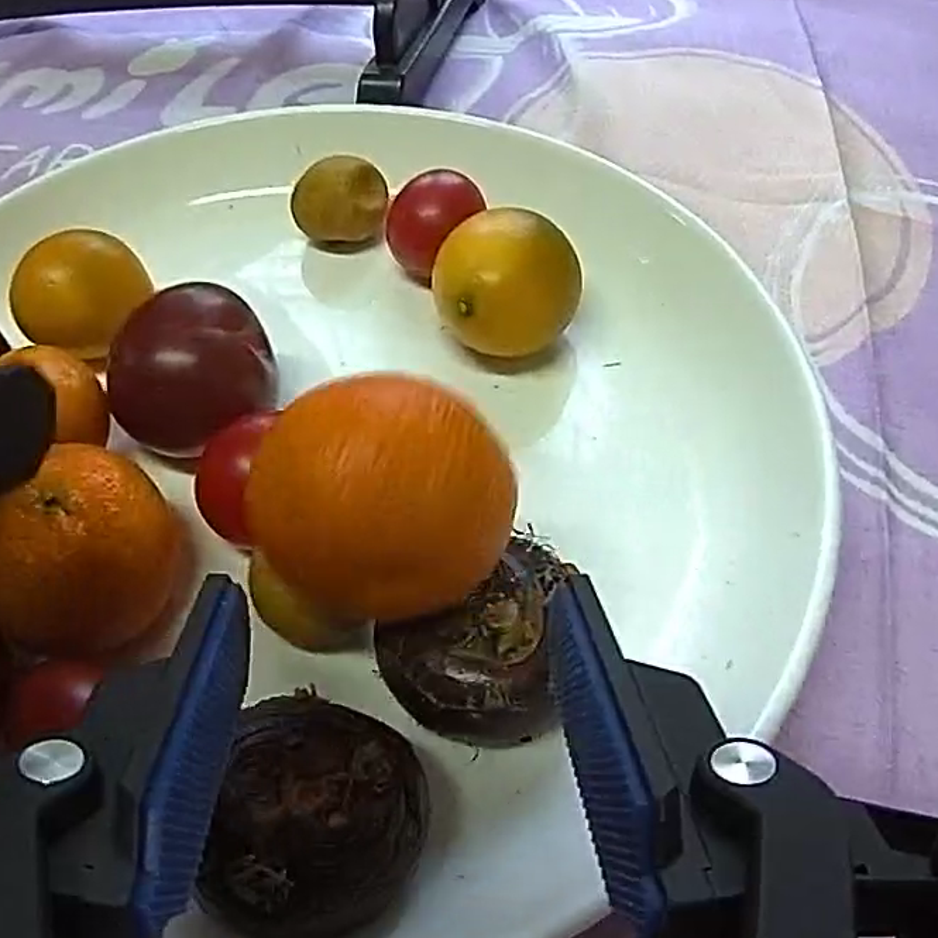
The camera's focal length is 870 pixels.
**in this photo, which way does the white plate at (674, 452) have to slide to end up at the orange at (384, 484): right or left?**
Left

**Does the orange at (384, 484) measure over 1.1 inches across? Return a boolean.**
True

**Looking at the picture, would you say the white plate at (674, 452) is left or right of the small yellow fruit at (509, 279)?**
Right

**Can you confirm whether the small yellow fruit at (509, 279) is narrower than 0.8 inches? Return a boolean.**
False

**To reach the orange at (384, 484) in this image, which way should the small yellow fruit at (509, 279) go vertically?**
Down

